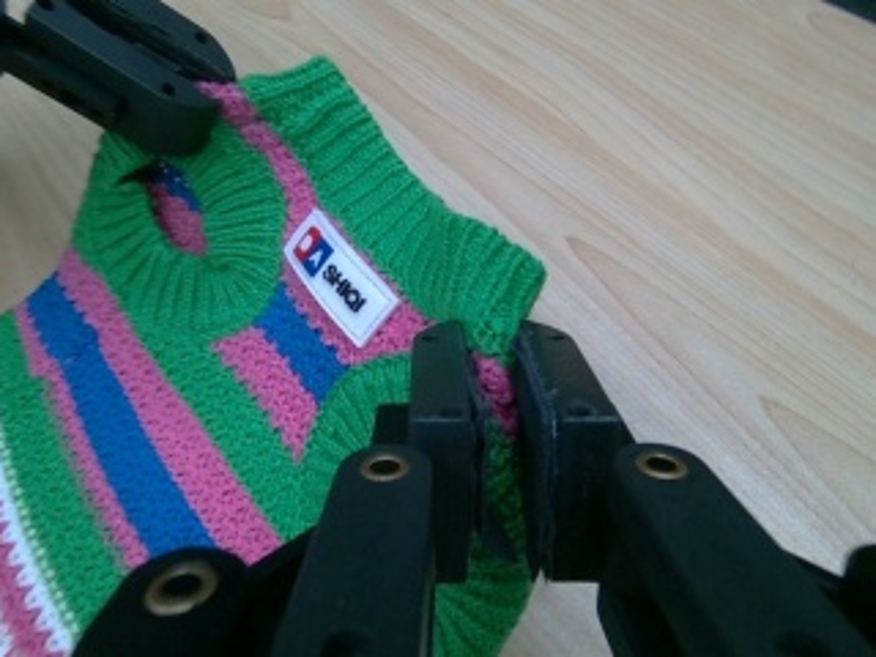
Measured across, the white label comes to 1.6 centimetres.
